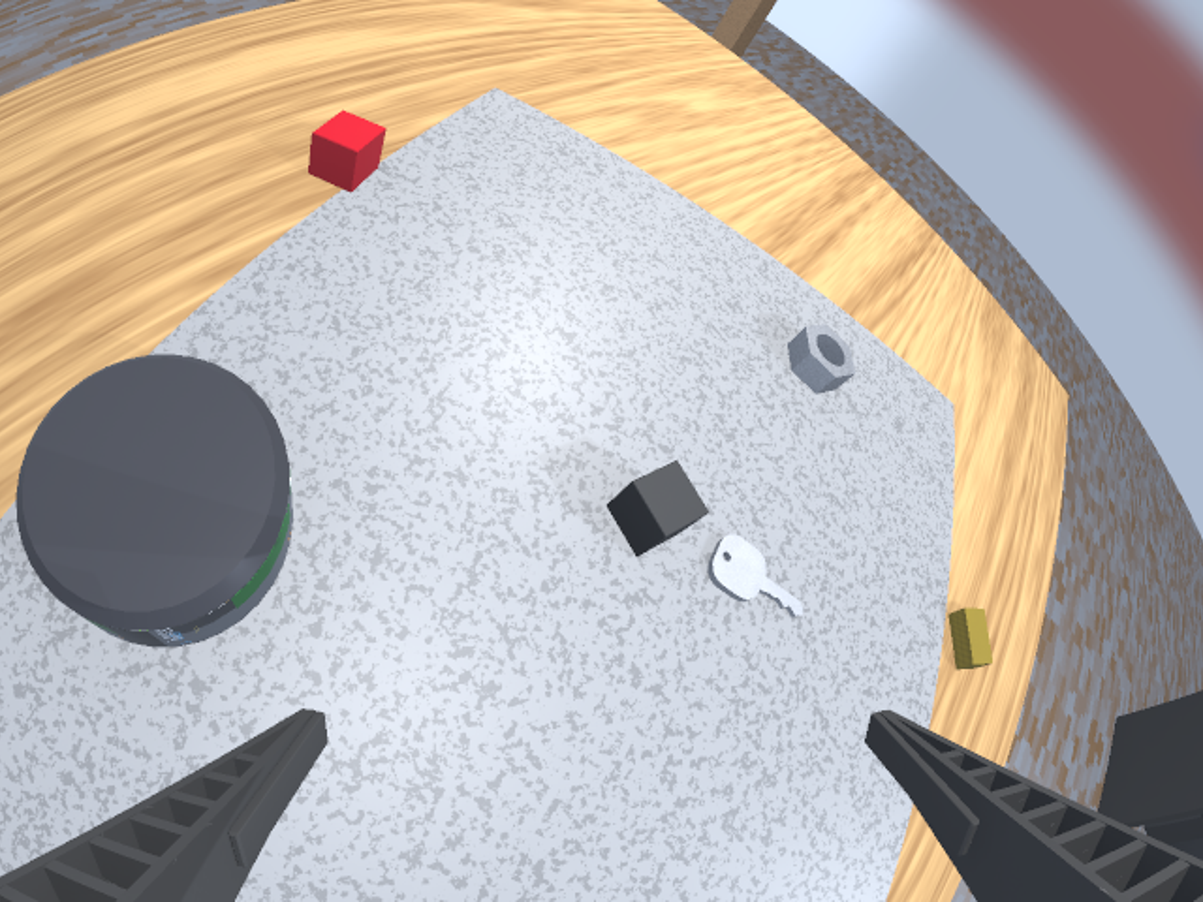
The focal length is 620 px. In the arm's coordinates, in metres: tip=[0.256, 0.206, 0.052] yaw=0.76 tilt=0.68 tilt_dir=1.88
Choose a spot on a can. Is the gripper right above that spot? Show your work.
Can: pixel (156, 500)
Spot straight below the gripper: (481, 751)
Gap right in the picture: about -0.102 m
Gap up in the picture: about 0.052 m
Picture right, in the arm's axes = (cos(yaw), sin(yaw)) = (cos(0.76), sin(0.76)) = (0.725, 0.689)
Picture up, in the arm's axes = (-sin(yaw), cos(yaw)) = (-0.689, 0.725)
Move = gap right * picture right + gap up * picture up = -0.102 * (0.725, 0.689) + 0.052 * (-0.689, 0.725) = (-0.110, -0.033) m
New position = tip + move = (0.256, 0.206) + (-0.110, -0.033) = (0.146, 0.173) m
Distance to move = sqrt((-0.110)^2 + (-0.033)^2) = 0.115 m
Lined up (within 0.02 m)? 0.115 >= 0.02, so no
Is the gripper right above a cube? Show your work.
Cube: pixel (656, 508)
Spot straight below the gripper: (481, 751)
Gap right in the picture: about 0.052 m
Gap up in the picture: about 0.082 m
Picture right, in the arm's axes = (cos(yaw), sin(yaw)) = (cos(0.76), sin(0.76)) = (0.725, 0.689)
Picture up, in the arm's axes = (-sin(yaw), cos(yaw)) = (-0.689, 0.725)
Move = gap right * picture right + gap up * picture up = 0.052 * (0.725, 0.689) + 0.082 * (-0.689, 0.725) = (-0.019, 0.095) m
New position = tip + move = (0.256, 0.206) + (-0.019, 0.095) = (0.237, 0.301) m
Distance to move = sqrt((-0.019)^2 + 0.095^2) = 0.097 m
Lined up (within 0.02 m)? 0.097 >= 0.02, so no
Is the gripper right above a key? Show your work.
Key: pixel (747, 574)
Spot straight below the gripper: (481, 751)
Gap right in the picture: about 0.102 m
Gap up in the picture: about 0.068 m
Picture right, in the arm's axes = (cos(yaw), sin(yaw)) = (cos(0.76), sin(0.76)) = (0.725, 0.689)
Picture up, in the arm's axes = (-sin(yaw), cos(yaw)) = (-0.689, 0.725)
Move = gap right * picture right + gap up * picture up = 0.102 * (0.725, 0.689) + 0.068 * (-0.689, 0.725) = (0.027, 0.120) m
New position = tip + move = (0.256, 0.206) + (0.027, 0.120) = (0.283, 0.326) m
Distance to move = sqrt(0.027^2 + 0.120^2) = 0.123 m
Lined up (within 0.02 m)? 0.123 >= 0.02, so no
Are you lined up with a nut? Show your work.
Nut: pixel (814, 363)
Spot straight below the gripper: (481, 751)
Gap right in the picture: about 0.157 m
Gap up in the picture: about 0.181 m
Picture right, in the arm's axes = (cos(yaw), sin(yaw)) = (cos(0.76), sin(0.76)) = (0.725, 0.689)
Picture up, in the arm's axes = (-sin(yaw), cos(yaw)) = (-0.689, 0.725)
Move = gap right * picture right + gap up * picture up = 0.157 * (0.725, 0.689) + 0.181 * (-0.689, 0.725) = (-0.011, 0.239) m
New position = tip + move = (0.256, 0.206) + (-0.011, 0.239) = (0.245, 0.445) m
Distance to move = sqrt((-0.011)^2 + 0.239^2) = 0.239 m
Lined up (within 0.02 m)? 0.239 >= 0.02, so no
